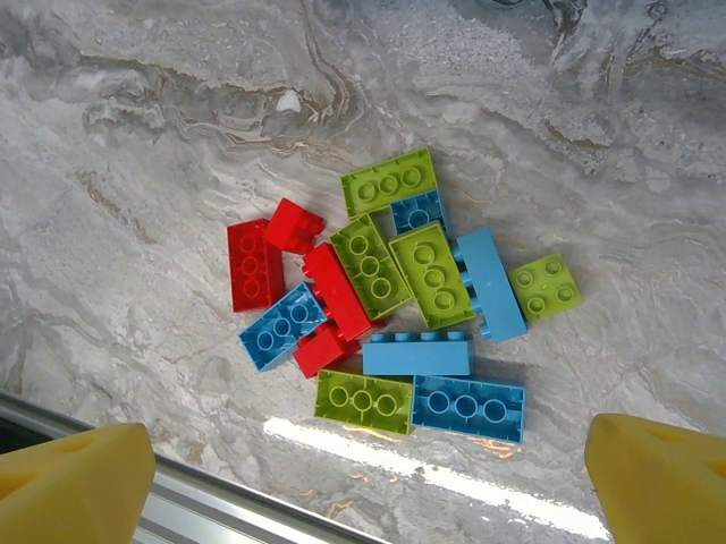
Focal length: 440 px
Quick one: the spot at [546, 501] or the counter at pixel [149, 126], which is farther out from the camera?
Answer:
The counter at pixel [149, 126]
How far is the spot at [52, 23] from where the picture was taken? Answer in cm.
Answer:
44.8 centimeters
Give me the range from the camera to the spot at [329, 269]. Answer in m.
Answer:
0.283 meters
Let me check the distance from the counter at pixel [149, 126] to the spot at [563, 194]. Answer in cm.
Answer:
34.5 centimeters
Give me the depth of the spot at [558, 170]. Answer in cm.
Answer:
27.0 centimeters
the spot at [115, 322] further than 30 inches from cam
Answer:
Nope
